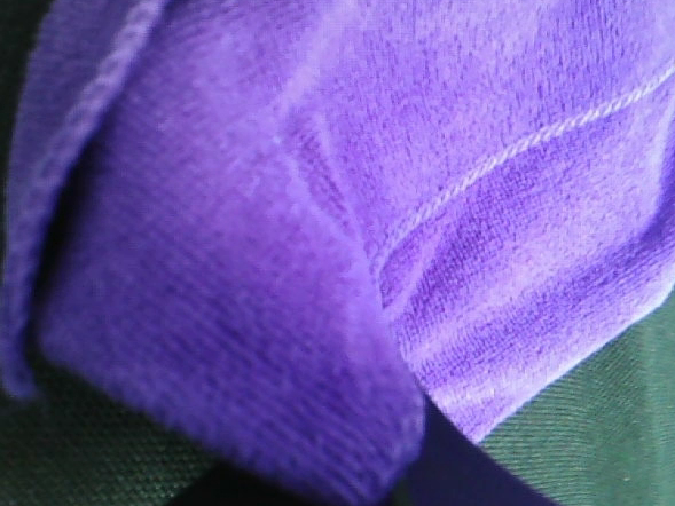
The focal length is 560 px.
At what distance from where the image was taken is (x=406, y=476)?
70 millimetres

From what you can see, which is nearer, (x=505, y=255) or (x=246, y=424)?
(x=246, y=424)

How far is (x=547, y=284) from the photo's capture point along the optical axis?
0.146 metres

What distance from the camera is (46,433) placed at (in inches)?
3.87

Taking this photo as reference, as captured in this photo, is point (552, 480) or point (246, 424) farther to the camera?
point (552, 480)

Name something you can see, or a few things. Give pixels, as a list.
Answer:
- towel (324, 205)

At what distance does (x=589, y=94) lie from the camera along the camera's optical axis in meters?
0.128

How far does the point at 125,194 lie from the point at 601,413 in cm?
16.9

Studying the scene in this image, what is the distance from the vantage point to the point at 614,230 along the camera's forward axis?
154mm

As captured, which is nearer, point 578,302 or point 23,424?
point 23,424

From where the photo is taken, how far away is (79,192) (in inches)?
3.26

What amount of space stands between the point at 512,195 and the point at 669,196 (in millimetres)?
59

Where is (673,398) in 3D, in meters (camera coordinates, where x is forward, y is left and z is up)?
(0.212, -0.124, -0.054)

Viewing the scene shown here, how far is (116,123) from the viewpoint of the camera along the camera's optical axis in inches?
3.21

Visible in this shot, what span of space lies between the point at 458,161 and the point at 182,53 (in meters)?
0.062

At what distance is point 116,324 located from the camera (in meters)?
0.079

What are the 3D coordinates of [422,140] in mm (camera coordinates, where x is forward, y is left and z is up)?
(114, -17, 23)
